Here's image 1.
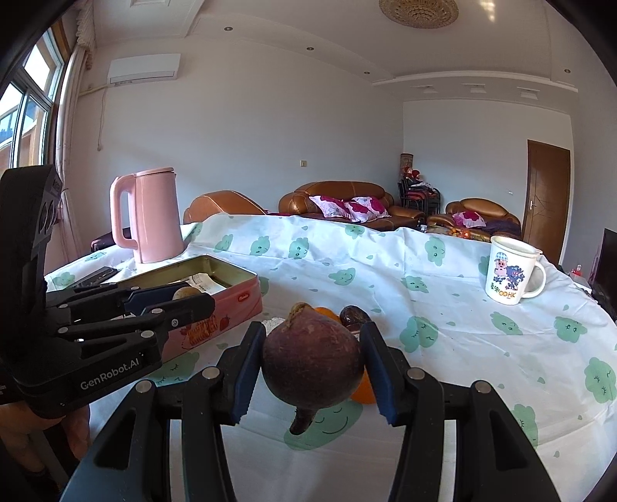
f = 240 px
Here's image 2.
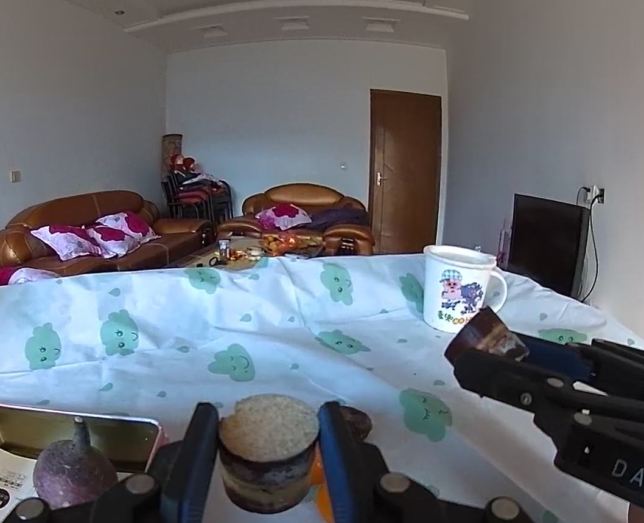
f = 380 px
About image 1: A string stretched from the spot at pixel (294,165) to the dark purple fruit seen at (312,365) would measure 3.14 m.
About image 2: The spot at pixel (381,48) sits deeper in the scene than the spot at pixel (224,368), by 3.78 m.
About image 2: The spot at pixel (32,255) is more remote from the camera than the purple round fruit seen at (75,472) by 1.77 m.
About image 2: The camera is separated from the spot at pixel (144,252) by 2.61 m.
